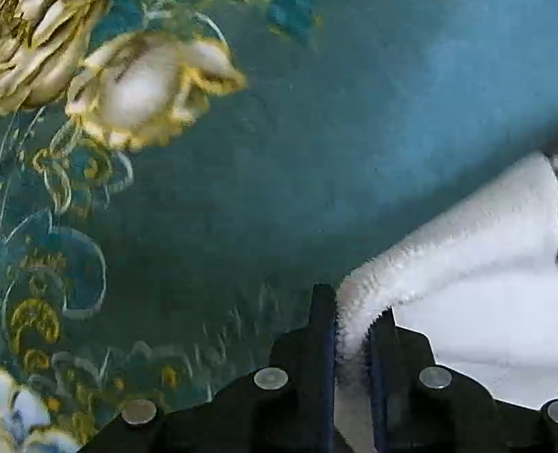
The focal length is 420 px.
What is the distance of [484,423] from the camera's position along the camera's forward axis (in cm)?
6.4

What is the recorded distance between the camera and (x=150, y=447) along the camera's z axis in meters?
0.069

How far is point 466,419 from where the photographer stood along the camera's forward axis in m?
0.066

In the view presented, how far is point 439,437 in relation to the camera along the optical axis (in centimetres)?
6.7

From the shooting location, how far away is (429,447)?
6.6cm
